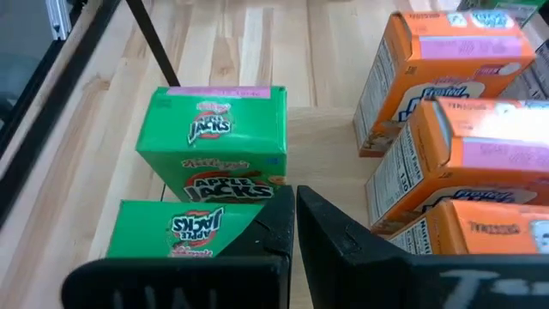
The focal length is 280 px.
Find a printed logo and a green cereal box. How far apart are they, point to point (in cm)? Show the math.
Printed logo: pixel (210, 124), depth: about 13.3 cm
Green cereal box: pixel (210, 146), depth: about 13.1 cm
Difference across the image: about 1.0 cm
Depth difference = 13.3 - 13.1 = 0.2 cm
Straight-line distance = sqrt(difference across the image^2 + depth difference^2) = sqrt(1.0^2 + 0.2^2) = 1.0 cm
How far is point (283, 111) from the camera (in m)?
0.139
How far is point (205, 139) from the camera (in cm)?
13.1
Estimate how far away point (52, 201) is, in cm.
29.6
